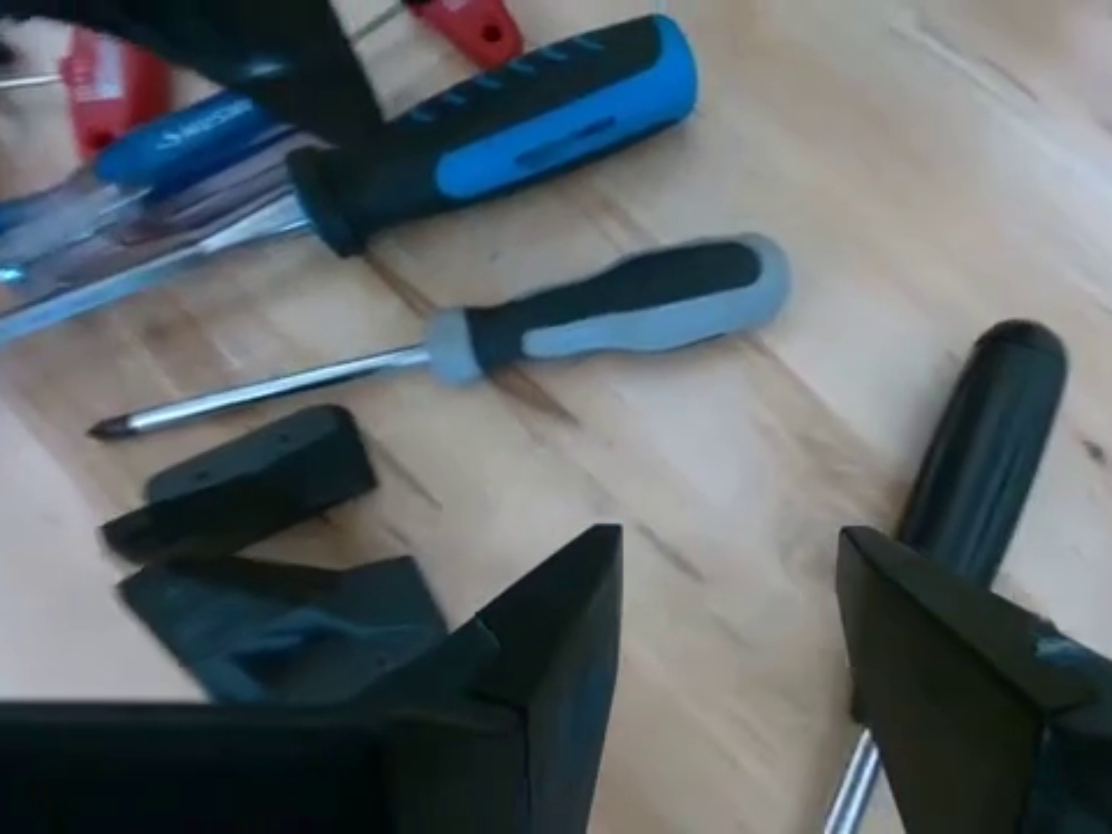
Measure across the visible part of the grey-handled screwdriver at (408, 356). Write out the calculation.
Physical size ≈ 20.2 cm
Endpoints: (95, 426), (789, 272)
Size in the image = √((789 - 95)² + (426 - 272)²) = 711 px
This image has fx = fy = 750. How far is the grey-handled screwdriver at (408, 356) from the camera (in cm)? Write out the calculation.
Depth = focal length · physical size / size in the image = 750 · 20.2 / 711 = 21.3 cm
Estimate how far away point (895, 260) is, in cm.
23.6
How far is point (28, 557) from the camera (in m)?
0.20
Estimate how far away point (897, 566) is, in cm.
9.0
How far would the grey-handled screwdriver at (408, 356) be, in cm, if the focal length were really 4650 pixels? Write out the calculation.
Depth = focal length · physical size / size in the image = 4650 · 20.2 / 711 = 132.1 cm
